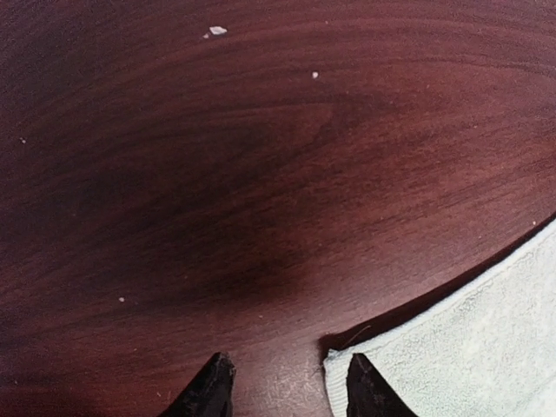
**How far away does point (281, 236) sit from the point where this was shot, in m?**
I'd say 0.130 meters.

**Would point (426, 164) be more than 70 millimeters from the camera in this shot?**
Yes

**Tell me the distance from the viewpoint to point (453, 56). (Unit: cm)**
About 13.3 centimeters.

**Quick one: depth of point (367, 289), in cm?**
The depth is 13.3 centimeters.

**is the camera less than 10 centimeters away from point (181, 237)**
No

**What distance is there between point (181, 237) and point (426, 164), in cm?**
roughly 12.3 centimeters

